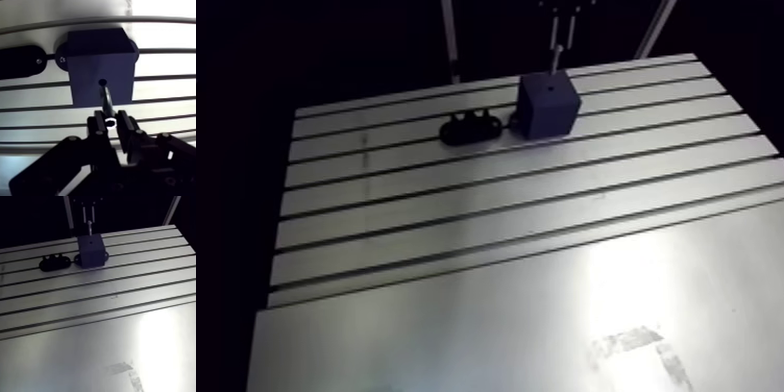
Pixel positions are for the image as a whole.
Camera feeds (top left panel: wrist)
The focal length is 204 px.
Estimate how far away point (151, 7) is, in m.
0.233
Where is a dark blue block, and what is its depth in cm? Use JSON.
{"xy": [86, 54], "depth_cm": 21.0}
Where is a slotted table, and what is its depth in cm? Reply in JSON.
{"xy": [195, 65], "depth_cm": 28.9}
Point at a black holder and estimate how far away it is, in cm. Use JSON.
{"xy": [12, 62], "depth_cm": 27.8}
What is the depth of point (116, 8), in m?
0.238
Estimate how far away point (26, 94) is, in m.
0.336
